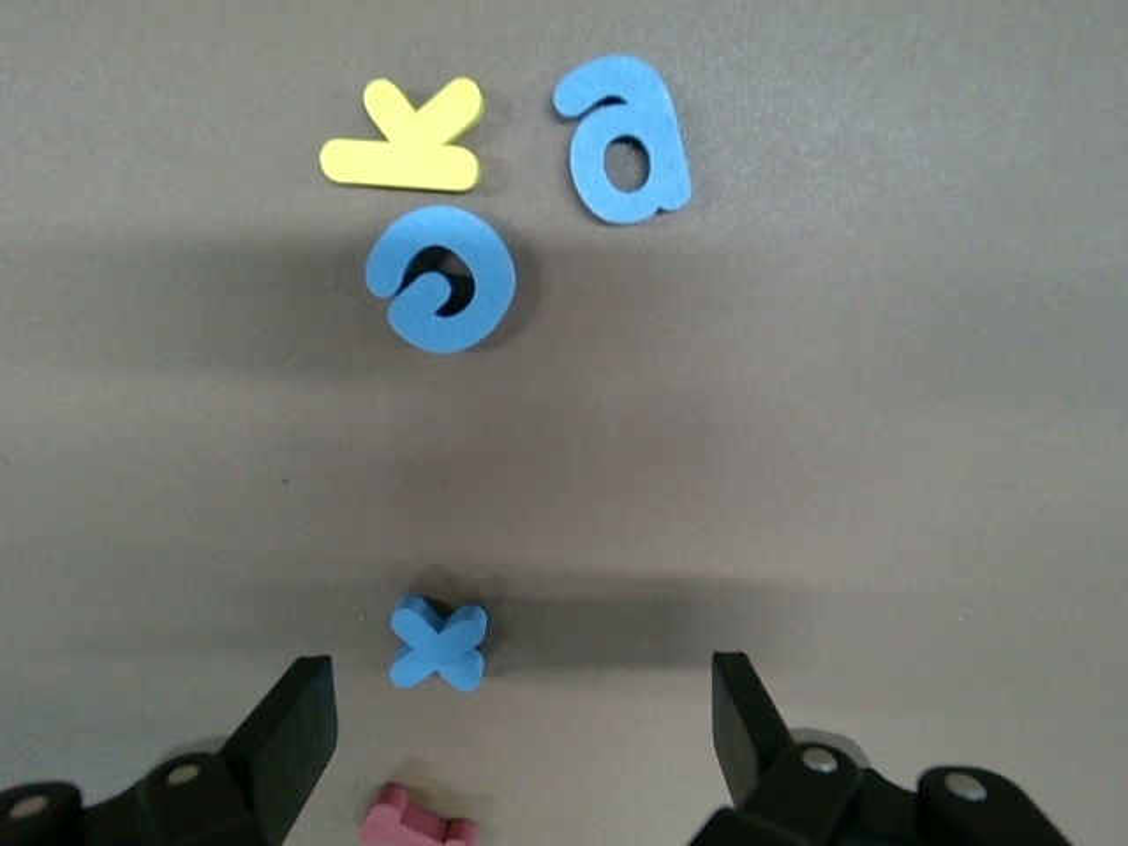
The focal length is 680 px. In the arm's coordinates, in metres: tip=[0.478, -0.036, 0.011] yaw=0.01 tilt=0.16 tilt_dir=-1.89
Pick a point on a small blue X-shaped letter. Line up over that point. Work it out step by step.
Small blue X-shaped letter: pixel (436, 642)
Where the gripper would land: (530, 630)
Error right in the image ≈ -0.024 m
Error up in the image ≈ 0.000 m
Image right, in the arm's axes = (cos(yaw), sin(yaw)) = (cos(0.01), sin(0.01)) = (1.000, 0.010)
Image up, in the arm's axes = (-sin(yaw), cos(yaw)) = (-0.010, 1.000)
Move = error right × image right + error up × image up = -0.024 × (1.000, 0.010) + 0.000 × (-0.010, 1.000) = (-0.024, 0.000) m
Goal = tip + move = (0.478, -0.036) + (-0.024, 0.000) = (0.454, -0.036) m
Length of the move = √((-0.024)² + 0.000²) = 0.024 m
Already lined up (within 0.02 m)? 0.024 ≥ 0.02, so no
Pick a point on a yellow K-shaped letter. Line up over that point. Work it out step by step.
Yellow K-shaped letter: pixel (406, 140)
Where the gripper would land: (530, 630)
Error right in the image ≈ -0.023 m
Error up in the image ≈ 0.121 m
Image right, in the arm's axes = (cos(yaw), sin(yaw)) = (cos(0.01), sin(0.01)) = (1.000, 0.010)
Image up, in the arm's axes = (-sin(yaw), cos(yaw)) = (-0.010, 1.000)
Move = error right × image right + error up × image up = -0.023 × (1.000, 0.010) + 0.121 × (-0.010, 1.000) = (-0.024, 0.121) m
Goal = tip + move = (0.478, -0.036) + (-0.024, 0.121) = (0.454, 0.085) m
Length of the move = √((-0.024)² + 0.121²) = 0.123 m
Already lined up (within 0.02 m)? 0.123 ≥ 0.02, so no
